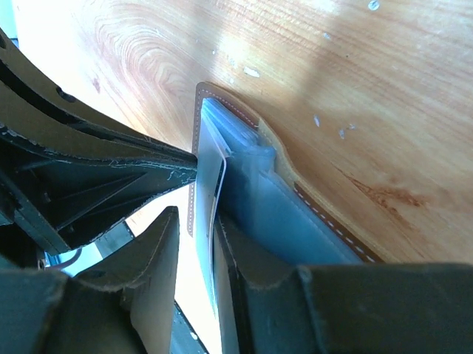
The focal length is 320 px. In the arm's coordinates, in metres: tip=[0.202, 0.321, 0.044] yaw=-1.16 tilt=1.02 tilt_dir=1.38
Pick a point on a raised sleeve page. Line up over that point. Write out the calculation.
Raised sleeve page: pixel (207, 173)
Spot straight below the gripper: (238, 195)
Error right in the picture ~ -0.003 m
Error up in the picture ~ 0.016 m
Picture right, in the arm's axes = (cos(yaw), sin(yaw)) = (cos(-1.16), sin(-1.16)) = (0.399, -0.917)
Picture up, in the arm's axes = (-sin(yaw), cos(yaw)) = (0.917, 0.399)
Move = error right * picture right + error up * picture up = -0.003 * (0.399, -0.917) + 0.016 * (0.917, 0.399) = (0.013, 0.009) m
Goal = tip + move = (0.202, 0.321) + (0.013, 0.009) = (0.215, 0.330) m
Distance to move = sqrt(0.013**2 + 0.009**2) = 0.016 m
Lined up already (within 0.02 m)? 0.016 < 0.02, so yes
